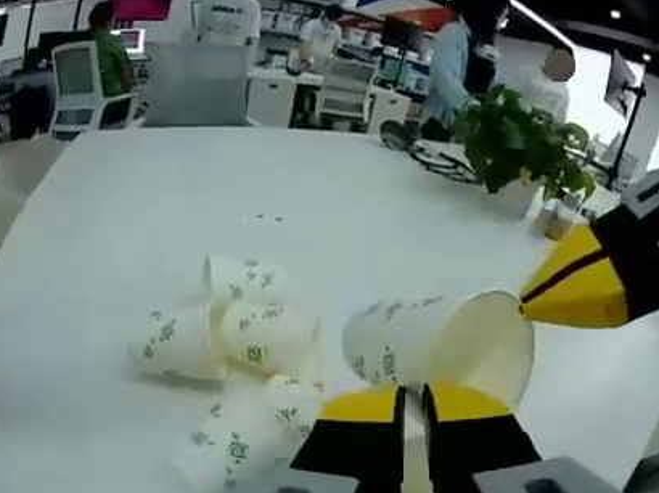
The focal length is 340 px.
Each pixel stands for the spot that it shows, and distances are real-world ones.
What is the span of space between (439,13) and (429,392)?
6487 millimetres

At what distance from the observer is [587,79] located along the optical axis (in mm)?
3812

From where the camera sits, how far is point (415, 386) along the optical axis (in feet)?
0.413

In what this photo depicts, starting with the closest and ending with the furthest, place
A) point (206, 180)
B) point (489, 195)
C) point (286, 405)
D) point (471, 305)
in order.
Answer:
point (471, 305) < point (286, 405) < point (206, 180) < point (489, 195)

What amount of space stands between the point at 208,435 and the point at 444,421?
178 millimetres

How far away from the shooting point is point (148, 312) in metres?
0.343

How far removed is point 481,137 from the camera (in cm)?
71.7

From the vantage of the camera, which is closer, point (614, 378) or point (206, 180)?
point (614, 378)

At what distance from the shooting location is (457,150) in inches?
49.92

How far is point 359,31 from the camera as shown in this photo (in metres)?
4.596

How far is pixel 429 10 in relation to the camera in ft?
15.453

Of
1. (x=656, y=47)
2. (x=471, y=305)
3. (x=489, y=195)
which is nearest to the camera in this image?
(x=471, y=305)

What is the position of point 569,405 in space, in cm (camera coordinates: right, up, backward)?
(26.2, -19.3, -28.7)

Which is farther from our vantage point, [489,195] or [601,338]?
[489,195]

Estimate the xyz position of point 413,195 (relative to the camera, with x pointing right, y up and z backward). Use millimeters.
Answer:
(195, 120, -768)

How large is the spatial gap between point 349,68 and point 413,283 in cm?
281.1

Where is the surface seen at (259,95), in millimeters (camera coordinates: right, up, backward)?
(-620, 1195, -2541)

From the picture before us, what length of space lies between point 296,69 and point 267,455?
3.773 m

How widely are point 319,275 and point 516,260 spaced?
0.378 metres

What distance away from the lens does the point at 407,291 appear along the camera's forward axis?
1.485 feet

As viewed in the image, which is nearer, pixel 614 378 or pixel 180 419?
pixel 180 419

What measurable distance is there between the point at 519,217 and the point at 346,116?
251.1 centimetres

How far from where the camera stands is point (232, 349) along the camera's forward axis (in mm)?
288
